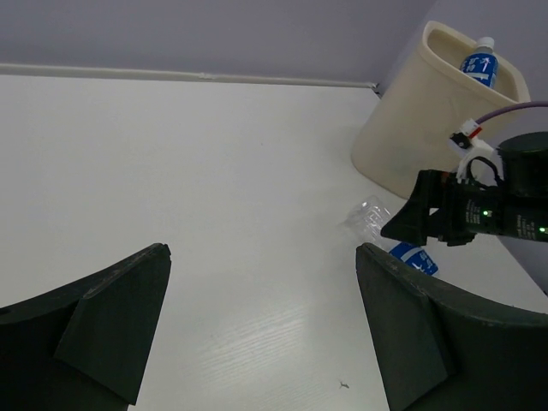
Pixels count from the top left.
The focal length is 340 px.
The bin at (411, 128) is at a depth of 23.0 inches.
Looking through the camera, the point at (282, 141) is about 26.3 inches away.
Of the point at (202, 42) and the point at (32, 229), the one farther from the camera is the point at (202, 42).
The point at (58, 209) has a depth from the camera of 17.0 inches.
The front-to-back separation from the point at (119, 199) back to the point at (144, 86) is 6.3 inches.
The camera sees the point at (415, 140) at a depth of 23.4 inches.
